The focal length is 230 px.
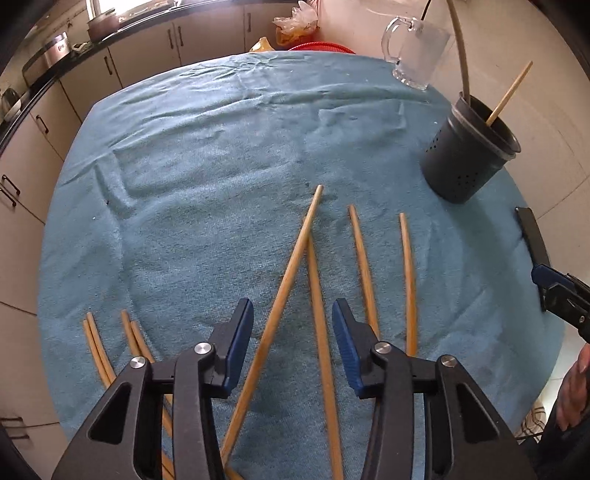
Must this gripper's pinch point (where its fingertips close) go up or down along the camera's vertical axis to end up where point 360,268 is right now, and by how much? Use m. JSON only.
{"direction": "up", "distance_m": 0.019}

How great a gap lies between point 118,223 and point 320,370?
0.638 feet

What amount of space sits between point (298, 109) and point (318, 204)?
13.5 cm

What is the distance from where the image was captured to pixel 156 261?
0.143 m

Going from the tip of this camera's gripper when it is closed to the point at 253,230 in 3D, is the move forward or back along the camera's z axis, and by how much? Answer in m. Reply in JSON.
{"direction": "forward", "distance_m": 0.029}

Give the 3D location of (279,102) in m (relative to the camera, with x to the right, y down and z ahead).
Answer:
(-0.016, -0.168, 0.228)

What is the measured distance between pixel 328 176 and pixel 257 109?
12.2 cm

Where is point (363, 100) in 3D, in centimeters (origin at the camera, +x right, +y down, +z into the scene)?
(9.5, -19.5, 25.0)

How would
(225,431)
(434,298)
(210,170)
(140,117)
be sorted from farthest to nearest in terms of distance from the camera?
1. (140,117)
2. (210,170)
3. (434,298)
4. (225,431)

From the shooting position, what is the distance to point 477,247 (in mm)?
177

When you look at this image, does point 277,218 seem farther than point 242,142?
No

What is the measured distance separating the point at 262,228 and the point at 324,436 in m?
0.152

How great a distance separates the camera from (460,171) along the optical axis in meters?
0.160

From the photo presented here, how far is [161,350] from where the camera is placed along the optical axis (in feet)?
0.392

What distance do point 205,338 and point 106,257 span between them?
0.359 feet

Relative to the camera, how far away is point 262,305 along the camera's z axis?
140mm

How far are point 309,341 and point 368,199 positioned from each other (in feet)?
0.401

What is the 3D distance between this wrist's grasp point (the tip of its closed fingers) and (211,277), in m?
0.058

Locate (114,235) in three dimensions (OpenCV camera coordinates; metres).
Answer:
(-0.149, -0.009, 0.146)

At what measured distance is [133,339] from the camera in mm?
117

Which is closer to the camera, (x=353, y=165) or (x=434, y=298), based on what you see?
(x=434, y=298)

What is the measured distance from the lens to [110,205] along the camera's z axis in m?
0.157

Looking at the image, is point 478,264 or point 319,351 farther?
point 478,264

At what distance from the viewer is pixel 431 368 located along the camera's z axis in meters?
0.067

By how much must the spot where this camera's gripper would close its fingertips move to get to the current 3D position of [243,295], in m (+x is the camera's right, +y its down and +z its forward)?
(-0.032, -0.003, 0.011)

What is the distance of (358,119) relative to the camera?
0.753 feet

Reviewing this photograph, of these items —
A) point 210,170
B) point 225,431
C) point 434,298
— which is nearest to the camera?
point 225,431
